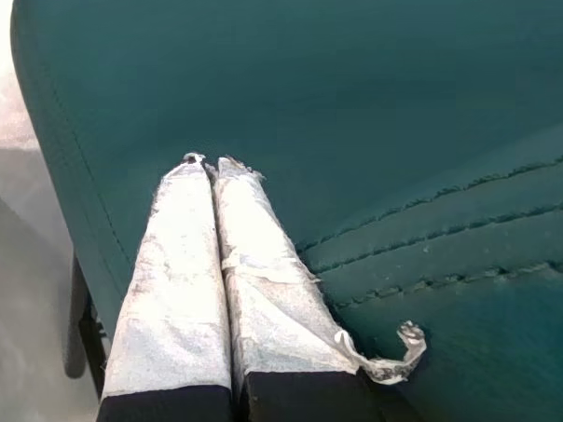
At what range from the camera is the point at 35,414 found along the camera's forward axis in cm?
76.7

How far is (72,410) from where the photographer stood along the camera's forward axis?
0.79 m

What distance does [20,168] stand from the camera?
0.98 metres

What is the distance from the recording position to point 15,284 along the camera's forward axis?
2.853 ft

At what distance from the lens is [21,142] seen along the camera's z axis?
1.06 m

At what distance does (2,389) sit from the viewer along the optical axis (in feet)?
2.53

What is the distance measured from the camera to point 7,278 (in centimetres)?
87.2
